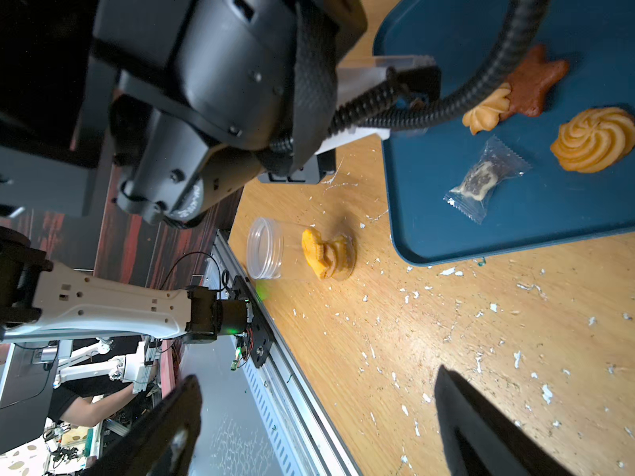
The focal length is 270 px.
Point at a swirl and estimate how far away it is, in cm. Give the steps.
Position in the image: (593, 139)
Edges: (579, 113), (612, 164)
Size in the image = √((612 - 579)² + (164 - 113)²) = 61 px
Physical size ≈ 3.9 cm
Depth = focal length × physical size / size in the image = 270 × 3.9 / 61 = 17.3 cm
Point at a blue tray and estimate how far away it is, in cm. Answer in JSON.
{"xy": [547, 231], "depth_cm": 19.8}
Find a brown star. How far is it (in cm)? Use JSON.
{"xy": [532, 82], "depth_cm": 20.6}
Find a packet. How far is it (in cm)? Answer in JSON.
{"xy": [484, 179], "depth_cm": 21.9}
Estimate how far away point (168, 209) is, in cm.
13.6
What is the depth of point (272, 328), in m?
0.477
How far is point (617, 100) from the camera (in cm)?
17.9
